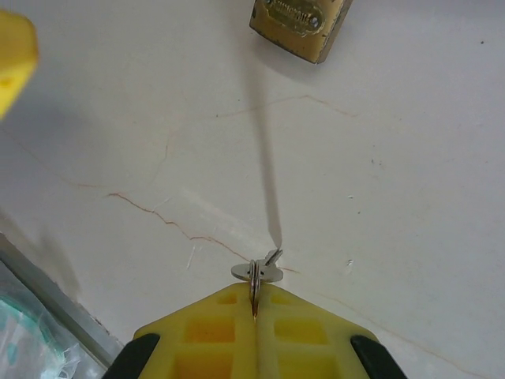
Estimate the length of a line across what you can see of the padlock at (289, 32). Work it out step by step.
True size: about 2.8 cm
Edges: (256, 32), (338, 32)
Size in the image = 338 - 256 = 82 px
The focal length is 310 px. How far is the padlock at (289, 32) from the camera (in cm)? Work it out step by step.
Depth = focal length * true size / size in the image = 310 * 2.8 / 82 = 10.6 cm
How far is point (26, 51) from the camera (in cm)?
9.7
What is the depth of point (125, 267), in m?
0.149
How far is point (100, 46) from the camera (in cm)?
14.5
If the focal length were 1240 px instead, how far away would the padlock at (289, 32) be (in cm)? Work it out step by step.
Depth = focal length * true size / size in the image = 1240 * 2.8 / 82 = 42.3 cm
